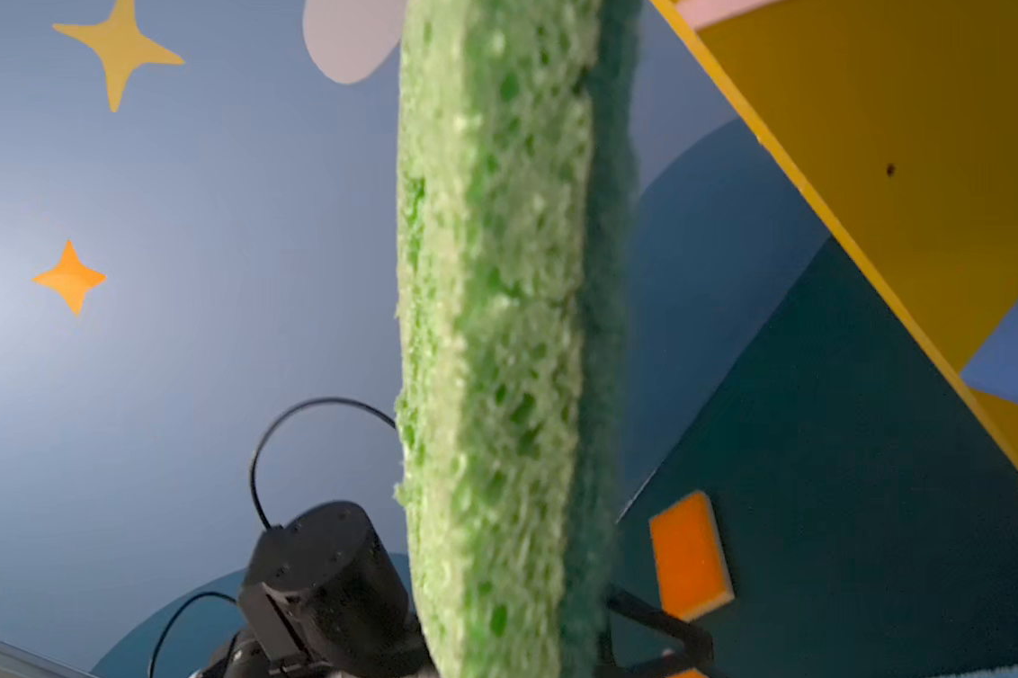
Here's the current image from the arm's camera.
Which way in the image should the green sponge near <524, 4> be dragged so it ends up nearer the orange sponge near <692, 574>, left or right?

Right

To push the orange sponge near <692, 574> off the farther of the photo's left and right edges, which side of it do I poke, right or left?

Right

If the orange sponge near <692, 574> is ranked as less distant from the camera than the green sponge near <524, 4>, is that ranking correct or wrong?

Wrong

